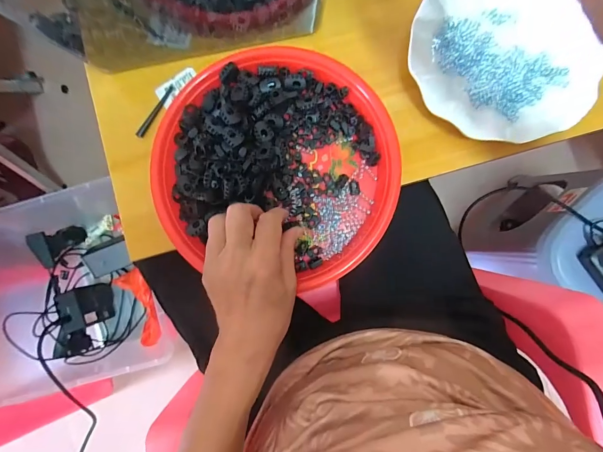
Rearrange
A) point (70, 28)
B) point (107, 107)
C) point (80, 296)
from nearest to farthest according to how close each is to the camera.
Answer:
point (70, 28)
point (107, 107)
point (80, 296)

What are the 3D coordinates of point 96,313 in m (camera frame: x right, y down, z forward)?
(-0.383, 0.163, 0.597)

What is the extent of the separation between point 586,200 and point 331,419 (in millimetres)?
556

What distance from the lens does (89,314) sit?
570mm

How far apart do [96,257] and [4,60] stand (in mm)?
797

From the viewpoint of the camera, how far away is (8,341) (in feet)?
1.76

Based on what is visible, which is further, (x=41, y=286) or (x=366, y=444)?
(x=41, y=286)

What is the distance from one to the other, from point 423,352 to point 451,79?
0.897 ft

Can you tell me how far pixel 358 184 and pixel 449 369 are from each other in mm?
191

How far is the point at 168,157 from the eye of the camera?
0.33 metres

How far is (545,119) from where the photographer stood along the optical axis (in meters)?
0.31

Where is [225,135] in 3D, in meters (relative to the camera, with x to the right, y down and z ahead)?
(-0.072, -0.086, 0.303)

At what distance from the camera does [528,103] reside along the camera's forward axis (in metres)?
0.32

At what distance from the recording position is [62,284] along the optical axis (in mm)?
648

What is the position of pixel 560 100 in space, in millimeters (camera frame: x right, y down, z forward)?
(255, -124, 315)

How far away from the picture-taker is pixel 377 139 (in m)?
0.32

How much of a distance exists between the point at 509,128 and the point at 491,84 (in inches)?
2.01

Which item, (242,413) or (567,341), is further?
(567,341)

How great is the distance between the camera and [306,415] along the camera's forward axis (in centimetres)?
28.0

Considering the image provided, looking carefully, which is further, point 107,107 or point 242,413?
point 107,107

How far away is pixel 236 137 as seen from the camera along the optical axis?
0.30m

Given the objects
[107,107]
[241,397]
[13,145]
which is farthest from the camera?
[13,145]

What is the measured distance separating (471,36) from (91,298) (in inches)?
27.84
